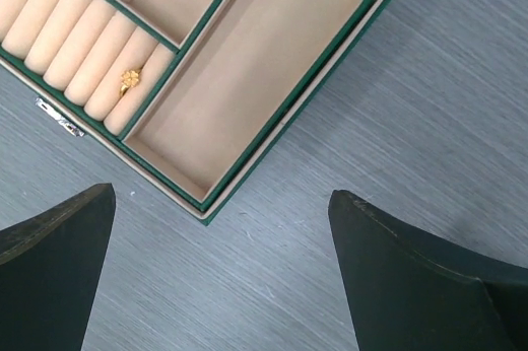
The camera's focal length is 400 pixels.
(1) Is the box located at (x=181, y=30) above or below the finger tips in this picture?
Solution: above
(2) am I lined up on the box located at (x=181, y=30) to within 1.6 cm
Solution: no
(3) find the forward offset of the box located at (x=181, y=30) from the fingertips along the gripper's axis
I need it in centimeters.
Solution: about 12.8 cm
